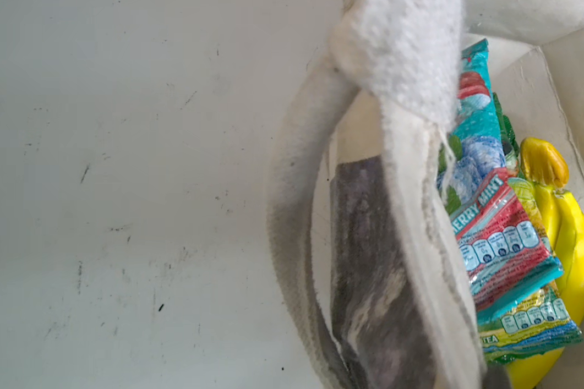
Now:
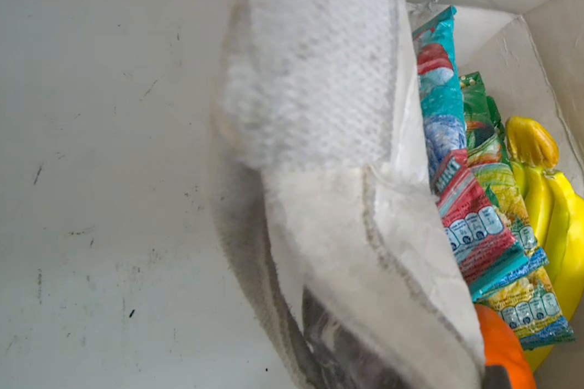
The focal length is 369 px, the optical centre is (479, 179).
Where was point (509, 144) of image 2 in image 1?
[523, 163]
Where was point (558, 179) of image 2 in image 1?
[567, 198]
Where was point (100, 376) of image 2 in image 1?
[128, 365]
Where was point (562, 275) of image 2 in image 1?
[568, 290]
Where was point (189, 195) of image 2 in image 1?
[219, 198]
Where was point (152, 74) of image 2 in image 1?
[192, 84]
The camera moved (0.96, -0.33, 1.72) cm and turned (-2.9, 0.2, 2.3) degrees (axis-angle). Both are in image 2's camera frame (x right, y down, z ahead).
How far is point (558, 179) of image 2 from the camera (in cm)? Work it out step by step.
Match in image 1: (567, 198)
Lens distortion: small
Corrected for the turn = (567, 198) rotated by (2.9, -0.2, -2.3) degrees = (566, 176)
Disparity in x = 566 − 558 = 8 px, too small to triangulate
Depth by eye ≈ 25.1 cm
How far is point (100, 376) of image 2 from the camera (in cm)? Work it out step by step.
Match in image 1: (128, 365)
Lens distortion: small, but non-square pixels can throw off triangulation
Depth by eye ≈ 23.0 cm
